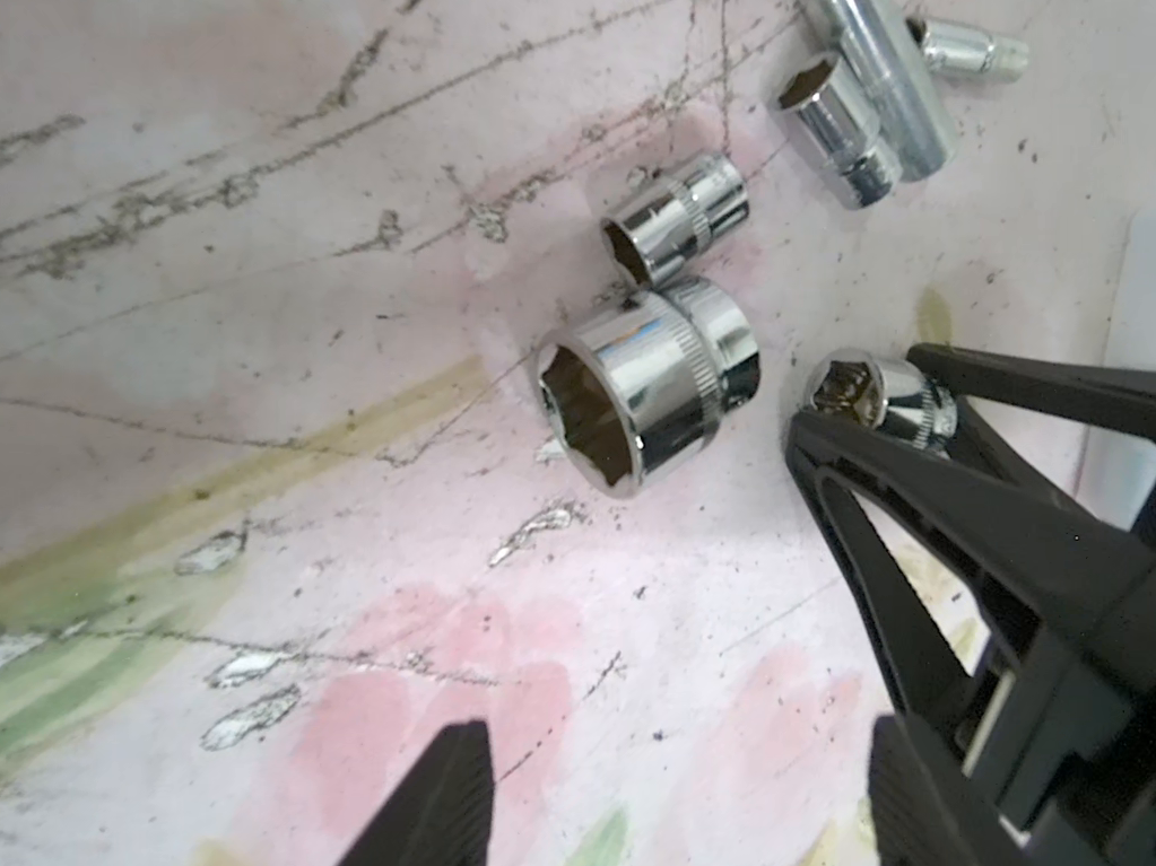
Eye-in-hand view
What size is the shiny steel socket at column 645, row 373 along its longest edge?
around 4.1 centimetres
width of the shiny steel socket at column 645, row 373?
around 2.9 centimetres
Between the shiny steel socket at column 645, row 373 and the short socket at column 865, row 387, which is at greater depth?
the short socket
